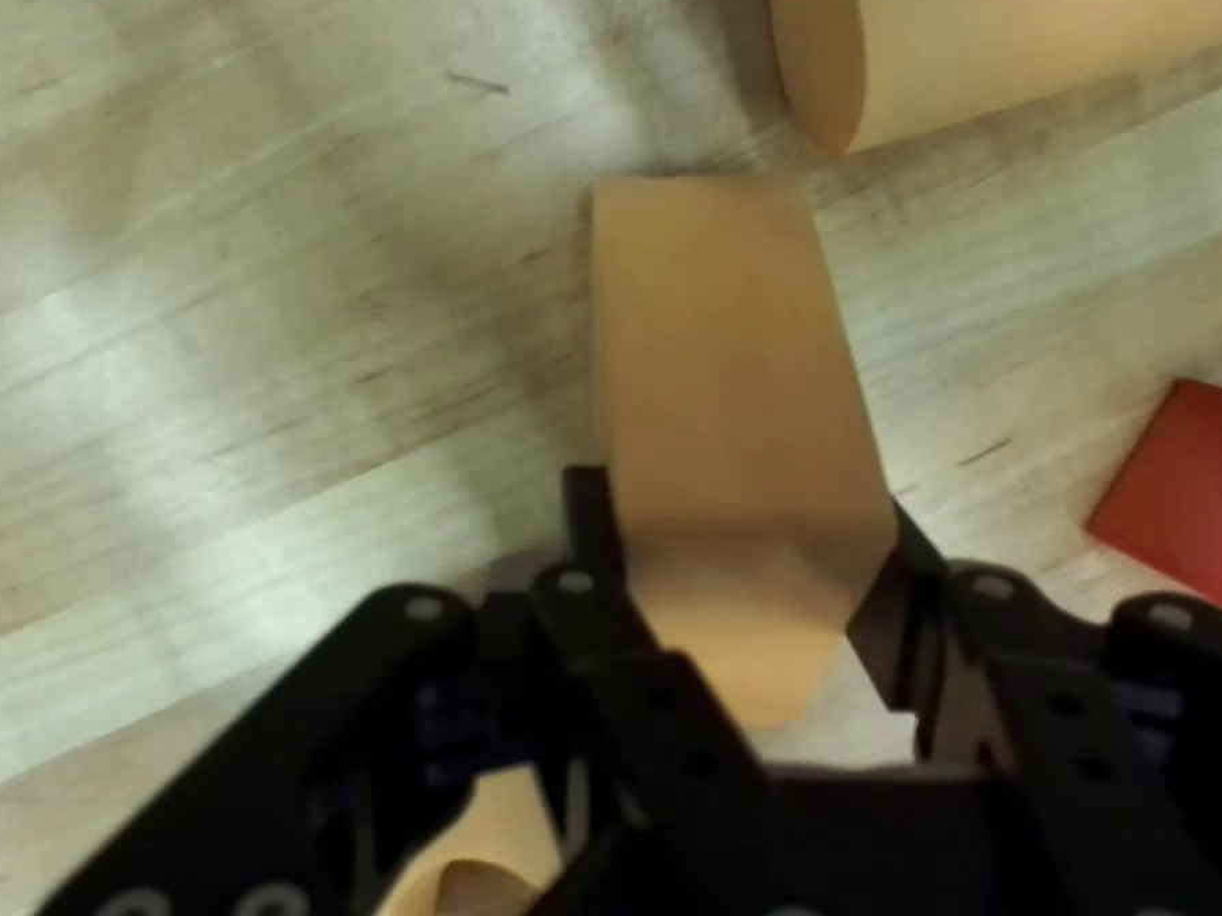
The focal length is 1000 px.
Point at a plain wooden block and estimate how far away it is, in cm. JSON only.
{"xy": [736, 428], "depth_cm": 13.9}
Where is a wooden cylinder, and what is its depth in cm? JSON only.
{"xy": [934, 27], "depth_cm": 14.2}
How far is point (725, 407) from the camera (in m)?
0.14
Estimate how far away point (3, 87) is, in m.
0.17
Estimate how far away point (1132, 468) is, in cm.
19.8
